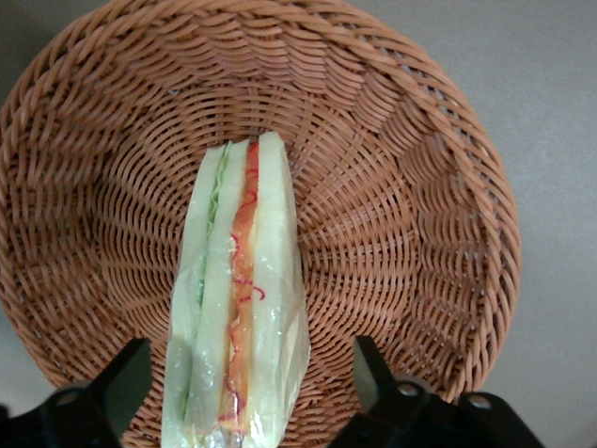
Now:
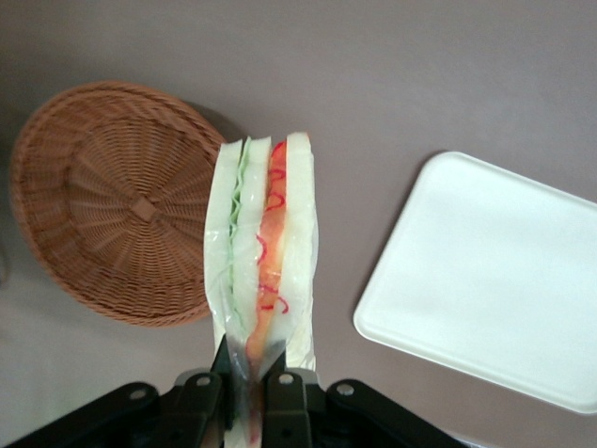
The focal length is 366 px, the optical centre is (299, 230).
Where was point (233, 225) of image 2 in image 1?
moved
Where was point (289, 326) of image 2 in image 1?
moved
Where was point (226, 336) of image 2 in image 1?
on the gripper
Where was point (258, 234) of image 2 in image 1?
moved
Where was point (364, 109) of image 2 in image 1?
out of view
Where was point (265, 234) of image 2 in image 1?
moved
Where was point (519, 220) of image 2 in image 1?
out of view
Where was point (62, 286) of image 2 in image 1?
[49, 377]
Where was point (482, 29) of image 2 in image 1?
out of view
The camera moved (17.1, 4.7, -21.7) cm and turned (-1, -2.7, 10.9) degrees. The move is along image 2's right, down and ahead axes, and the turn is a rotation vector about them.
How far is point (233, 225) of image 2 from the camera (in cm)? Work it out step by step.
Same point in image 1: it moved, so can't triangulate
Estimated depth ≈ 16.0 cm
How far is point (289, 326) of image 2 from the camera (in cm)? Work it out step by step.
Same point in image 1: it moved, so can't triangulate
Estimated depth ≈ 14.4 cm
